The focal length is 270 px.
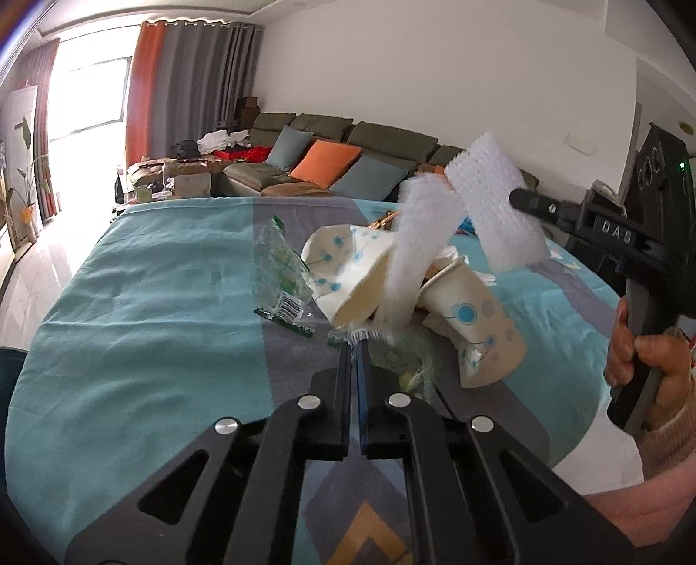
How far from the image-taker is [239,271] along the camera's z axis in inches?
10.39

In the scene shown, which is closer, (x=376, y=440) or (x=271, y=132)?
(x=376, y=440)

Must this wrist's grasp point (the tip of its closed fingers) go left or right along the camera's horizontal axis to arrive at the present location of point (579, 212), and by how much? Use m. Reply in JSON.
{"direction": "right", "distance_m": 0.136}

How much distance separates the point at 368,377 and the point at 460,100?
192.2 centimetres

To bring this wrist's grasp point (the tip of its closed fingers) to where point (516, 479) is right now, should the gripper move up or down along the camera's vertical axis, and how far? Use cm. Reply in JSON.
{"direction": "down", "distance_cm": 1.9}

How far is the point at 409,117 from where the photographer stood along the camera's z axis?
5.438 ft

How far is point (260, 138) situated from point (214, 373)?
2.742m

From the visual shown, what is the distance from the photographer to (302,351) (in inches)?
7.47

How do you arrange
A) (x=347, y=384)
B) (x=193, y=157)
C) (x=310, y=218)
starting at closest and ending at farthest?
(x=347, y=384) < (x=310, y=218) < (x=193, y=157)

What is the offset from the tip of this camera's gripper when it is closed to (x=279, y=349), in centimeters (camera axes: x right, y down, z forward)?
(-5.5, 1.7, 5.8)

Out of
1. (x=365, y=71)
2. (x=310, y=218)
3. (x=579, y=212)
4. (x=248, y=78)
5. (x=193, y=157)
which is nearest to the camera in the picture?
(x=579, y=212)

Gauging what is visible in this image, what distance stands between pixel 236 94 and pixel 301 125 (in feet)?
5.215

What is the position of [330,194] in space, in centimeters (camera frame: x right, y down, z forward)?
(-15.1, -53.6, 162.5)

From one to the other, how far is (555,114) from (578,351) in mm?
1669

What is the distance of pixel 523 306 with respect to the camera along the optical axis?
0.314 m

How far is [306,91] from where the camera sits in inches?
85.17

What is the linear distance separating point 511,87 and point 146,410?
2012 millimetres

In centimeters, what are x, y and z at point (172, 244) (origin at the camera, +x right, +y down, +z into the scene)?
(-22.4, -4.3, 27.1)

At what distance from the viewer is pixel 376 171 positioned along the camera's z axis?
1.596 meters

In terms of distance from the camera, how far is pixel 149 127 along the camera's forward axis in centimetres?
204.1

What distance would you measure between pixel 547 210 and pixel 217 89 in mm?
3758

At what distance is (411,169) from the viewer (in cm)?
151.8

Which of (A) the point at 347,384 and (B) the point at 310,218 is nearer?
(A) the point at 347,384

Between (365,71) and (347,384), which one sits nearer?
(347,384)

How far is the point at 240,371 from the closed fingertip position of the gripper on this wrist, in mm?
89

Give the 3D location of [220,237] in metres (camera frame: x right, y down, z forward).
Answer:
(-0.171, -0.053, 0.309)

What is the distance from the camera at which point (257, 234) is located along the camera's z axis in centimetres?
33.6
